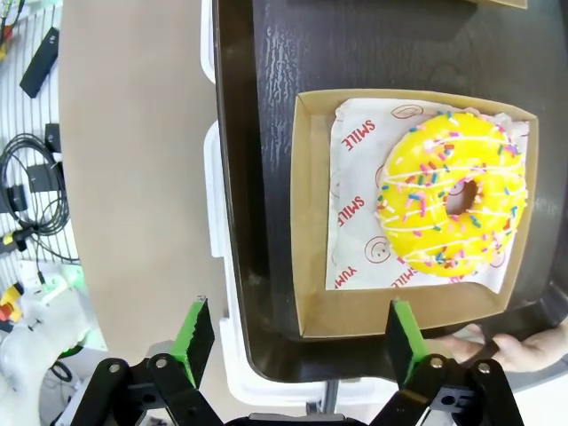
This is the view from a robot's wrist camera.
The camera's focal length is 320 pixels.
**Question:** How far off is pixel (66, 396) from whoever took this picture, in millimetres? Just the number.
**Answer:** 1852

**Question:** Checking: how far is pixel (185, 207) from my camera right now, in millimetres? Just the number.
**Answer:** 414

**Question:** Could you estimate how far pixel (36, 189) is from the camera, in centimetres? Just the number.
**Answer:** 54.8

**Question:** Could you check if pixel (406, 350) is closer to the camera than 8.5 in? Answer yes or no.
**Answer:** Yes.

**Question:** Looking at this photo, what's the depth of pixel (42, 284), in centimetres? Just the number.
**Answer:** 56.9

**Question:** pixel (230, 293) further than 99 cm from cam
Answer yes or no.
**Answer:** No.

